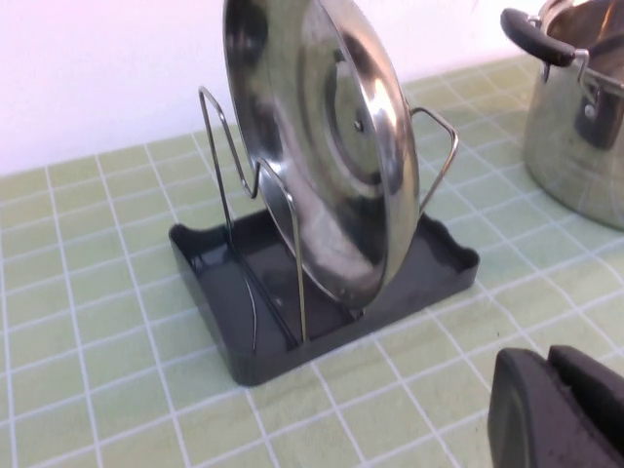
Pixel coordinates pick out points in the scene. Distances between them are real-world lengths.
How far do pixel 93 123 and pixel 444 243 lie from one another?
342mm

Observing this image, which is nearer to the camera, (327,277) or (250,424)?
(250,424)

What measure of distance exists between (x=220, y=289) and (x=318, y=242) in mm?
85

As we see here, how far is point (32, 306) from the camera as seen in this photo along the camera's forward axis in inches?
17.29

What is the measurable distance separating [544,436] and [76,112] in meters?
0.55

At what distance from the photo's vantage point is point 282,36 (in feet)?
1.28

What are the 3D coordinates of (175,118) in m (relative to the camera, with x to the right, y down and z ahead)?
(-0.131, -0.122, 0.586)

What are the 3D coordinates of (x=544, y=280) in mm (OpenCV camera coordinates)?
(179, 29, 448)

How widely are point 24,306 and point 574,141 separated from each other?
0.44m

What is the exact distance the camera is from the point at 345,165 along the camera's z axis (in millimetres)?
408

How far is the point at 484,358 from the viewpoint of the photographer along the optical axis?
397 mm

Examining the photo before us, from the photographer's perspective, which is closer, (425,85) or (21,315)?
(21,315)

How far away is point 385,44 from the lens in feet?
2.05

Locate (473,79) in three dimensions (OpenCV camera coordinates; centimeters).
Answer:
(18.5, -18.3, 66.7)

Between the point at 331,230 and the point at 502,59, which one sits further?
the point at 502,59

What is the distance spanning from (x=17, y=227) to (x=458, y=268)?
1.207 feet

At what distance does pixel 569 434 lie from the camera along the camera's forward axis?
81 millimetres

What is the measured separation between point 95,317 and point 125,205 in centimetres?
12.7

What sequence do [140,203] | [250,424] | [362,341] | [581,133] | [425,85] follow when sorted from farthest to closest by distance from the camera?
[425,85]
[140,203]
[581,133]
[362,341]
[250,424]

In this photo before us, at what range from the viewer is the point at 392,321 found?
0.42 metres

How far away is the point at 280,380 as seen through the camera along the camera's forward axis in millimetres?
386

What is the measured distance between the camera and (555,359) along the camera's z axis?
0.10m

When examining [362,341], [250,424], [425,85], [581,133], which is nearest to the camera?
[250,424]
